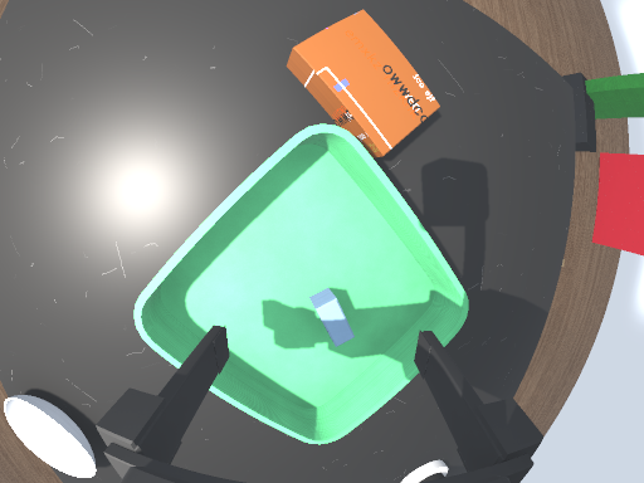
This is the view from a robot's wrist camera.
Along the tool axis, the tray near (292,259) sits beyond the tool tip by 0.07 metres.
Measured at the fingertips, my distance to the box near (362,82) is 0.17 metres.
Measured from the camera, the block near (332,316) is 0.20 metres away.
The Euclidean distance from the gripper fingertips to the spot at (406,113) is 0.16 metres.
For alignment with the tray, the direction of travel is left.
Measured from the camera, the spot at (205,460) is 0.23 metres away.
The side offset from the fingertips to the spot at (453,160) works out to 0.12 metres right.
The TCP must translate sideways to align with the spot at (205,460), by 0.13 metres left.
